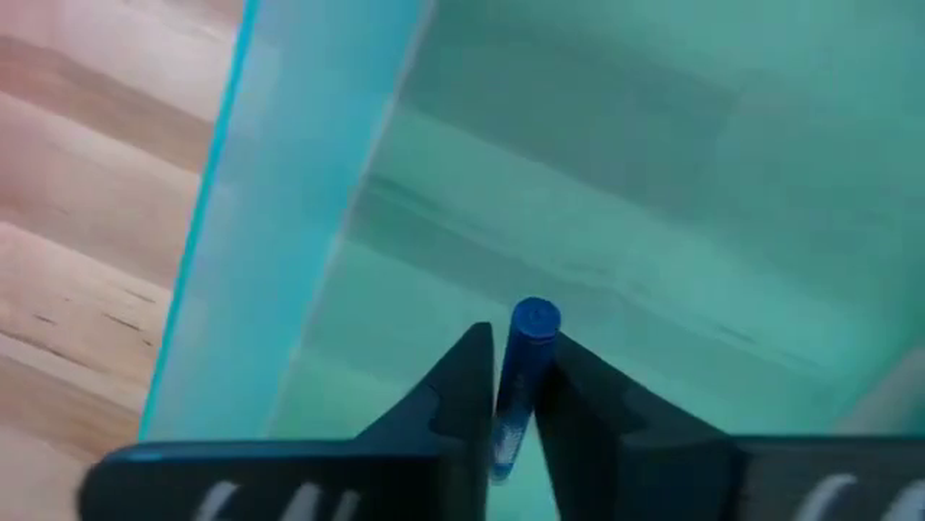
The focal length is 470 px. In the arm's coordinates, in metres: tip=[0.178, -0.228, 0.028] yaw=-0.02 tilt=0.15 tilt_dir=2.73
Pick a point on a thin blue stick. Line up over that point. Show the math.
Thin blue stick: pixel (523, 355)
Spot straight below the gripper: (523, 287)
Offset right in the image: about 0.002 m
Offset up in the image: about 0.010 m, ignoring height (the point only appears below the landing spot because of the viewpoint)
Image right, in the arm's axes = (cos(yaw), sin(yaw)) = (cos(-0.02), sin(-0.02)) = (1.000, -0.020)
Image up, in the arm's axes = (-sin(yaw), cos(yaw)) = (0.020, 1.000)
Move = offset right * image right + offset up * image up = 0.002 * (1.000, -0.020) + 0.010 * (0.020, 1.000) = (0.002, 0.010) m
Target = tip + move = (0.178, -0.228) + (0.002, 0.010) = (0.180, -0.218) m
Distance to move = sqrt(0.002^2 + 0.010^2) = 0.010 m
Already lined up (within 0.02 m)? 0.010 < 0.02, so yes
